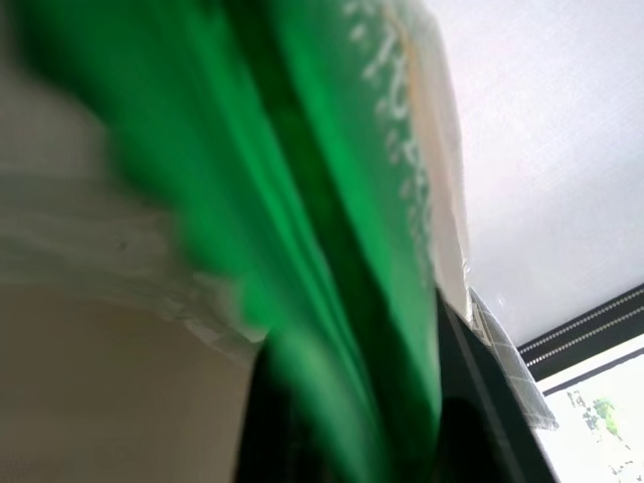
Does the spot at pixel (584, 341) fall at a range of less than 150 cm from the camera? yes
Distance of the spot at pixel (459, 329) from the lens? (Unit: cm) 7.0
Please report the distance between the lens and the spot at pixel (548, 220). (Unit: cm) 58.9
Distance of the spot at pixel (548, 220) relative to the spot at pixel (457, 398)? (Unit: cm) 62.2
